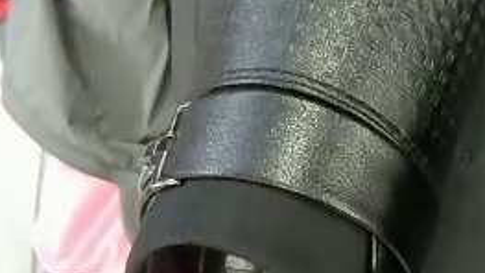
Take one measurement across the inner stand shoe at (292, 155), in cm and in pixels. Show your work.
Actual size ≈ 6.8 cm
Endpoints: (174, 119), (437, 199)
Size in pixels = √((437 − 174)² + (199 − 119)²) = 275 px
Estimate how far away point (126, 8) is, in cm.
47.8
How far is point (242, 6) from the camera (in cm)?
16.0
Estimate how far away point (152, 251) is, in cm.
14.9
